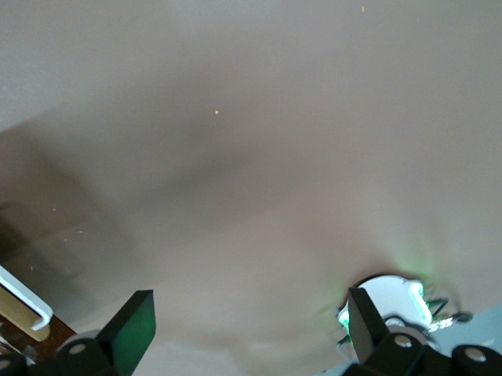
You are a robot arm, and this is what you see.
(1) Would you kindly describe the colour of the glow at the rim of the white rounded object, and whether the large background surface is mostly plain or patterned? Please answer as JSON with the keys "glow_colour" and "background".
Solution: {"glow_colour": "green", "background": "mostly plain"}
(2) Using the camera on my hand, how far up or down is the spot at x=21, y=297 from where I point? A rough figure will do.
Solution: 13cm down
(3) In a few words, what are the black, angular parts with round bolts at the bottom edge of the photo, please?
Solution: The gripper's fingers
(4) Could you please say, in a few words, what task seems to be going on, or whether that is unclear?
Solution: Unclear; nothing is being grasped
